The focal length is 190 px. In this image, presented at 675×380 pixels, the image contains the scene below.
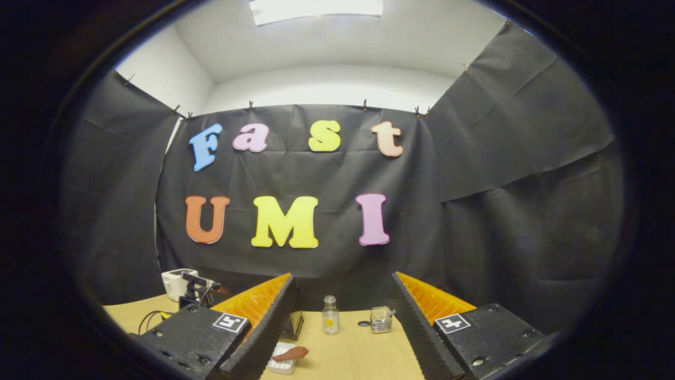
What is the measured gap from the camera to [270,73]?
1.741 m

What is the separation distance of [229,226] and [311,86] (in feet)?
5.292

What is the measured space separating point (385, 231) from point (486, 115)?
0.863 m

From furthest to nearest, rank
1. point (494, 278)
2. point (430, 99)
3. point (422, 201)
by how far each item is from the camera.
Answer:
1. point (430, 99)
2. point (422, 201)
3. point (494, 278)

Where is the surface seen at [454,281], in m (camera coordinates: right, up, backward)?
(0.618, -0.537, -0.748)

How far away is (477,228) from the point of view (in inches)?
26.84

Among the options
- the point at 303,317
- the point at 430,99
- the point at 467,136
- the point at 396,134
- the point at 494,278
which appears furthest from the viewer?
the point at 430,99

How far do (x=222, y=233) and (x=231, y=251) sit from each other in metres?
0.122

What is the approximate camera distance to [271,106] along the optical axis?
120.0 centimetres

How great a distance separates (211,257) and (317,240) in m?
0.627

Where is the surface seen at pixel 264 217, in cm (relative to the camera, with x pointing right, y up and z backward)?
(-38.8, -16.1, -94.6)

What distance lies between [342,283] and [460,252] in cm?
63.7

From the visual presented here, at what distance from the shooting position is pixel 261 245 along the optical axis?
888 mm

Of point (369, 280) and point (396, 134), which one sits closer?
point (369, 280)

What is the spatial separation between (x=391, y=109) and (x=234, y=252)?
1.485 m

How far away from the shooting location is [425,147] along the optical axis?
1131 millimetres

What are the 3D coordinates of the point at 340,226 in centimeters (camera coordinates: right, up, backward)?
(1.3, -21.4, -95.2)

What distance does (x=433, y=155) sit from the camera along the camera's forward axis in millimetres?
1104

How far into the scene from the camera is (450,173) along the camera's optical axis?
930 millimetres

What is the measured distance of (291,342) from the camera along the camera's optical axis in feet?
1.410

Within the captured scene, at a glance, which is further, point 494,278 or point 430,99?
point 430,99

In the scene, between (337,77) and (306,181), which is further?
(337,77)

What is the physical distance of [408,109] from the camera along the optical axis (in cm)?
130.2
